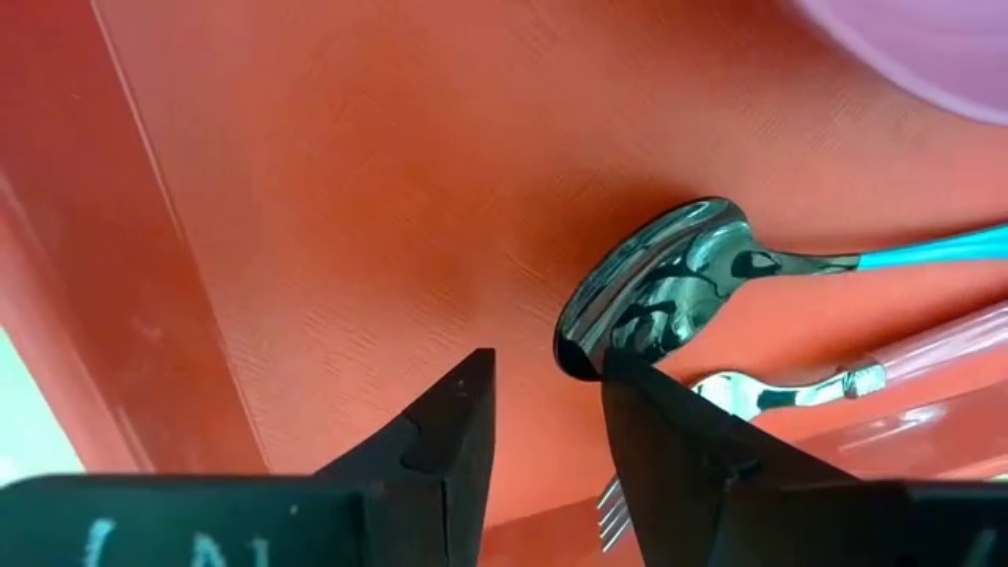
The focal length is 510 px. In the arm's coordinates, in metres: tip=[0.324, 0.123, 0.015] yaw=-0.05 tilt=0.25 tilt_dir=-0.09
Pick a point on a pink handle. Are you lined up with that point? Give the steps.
Pink handle: pixel (974, 333)
Going straight down, the gripper lands at: (530, 339)
Offset right in the picture ≈ 0.145 m
Offset up in the picture ≈ -0.014 m
Picture right, in the arm's axes = (cos(yaw), sin(yaw)) = (cos(-0.05), sin(-0.05)) = (0.999, -0.050)
Picture up, in the arm's axes = (-sin(yaw), cos(yaw)) = (0.050, 0.999)
Move = offset right × picture right + offset up × picture up = 0.145 × (0.999, -0.050) + (-0.014) × (0.050, 0.999) = (0.144, -0.021) m
New position = tip + move = (0.324, 0.123) + (0.144, -0.021) = (0.468, 0.102) m
Length of the move = √(0.144² + (-0.021)²) = 0.146 m
Lined up (within 0.02 m)? 0.146 ≥ 0.02, so no
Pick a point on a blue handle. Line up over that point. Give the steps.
Blue handle: pixel (982, 244)
Going straight down, the gripper lands at: (530, 339)
Offset right in the picture ≈ 0.131 m
Offset up in the picture ≈ 0.017 m
Picture right, in the arm's axes = (cos(yaw), sin(yaw)) = (cos(-0.05), sin(-0.05)) = (0.999, -0.050)
Picture up, in the arm's axes = (-sin(yaw), cos(yaw)) = (0.050, 0.999)
Move = offset right × picture right + offset up × picture up = 0.131 × (0.999, -0.050) + 0.017 × (0.050, 0.999) = (0.132, 0.010) m
New position = tip + move = (0.324, 0.123) + (0.132, 0.010) = (0.456, 0.133) m
Length of the move = √(0.132² + 0.010²) = 0.132 m
Lined up already (within 0.02 m)? 0.132 ≥ 0.02, so no
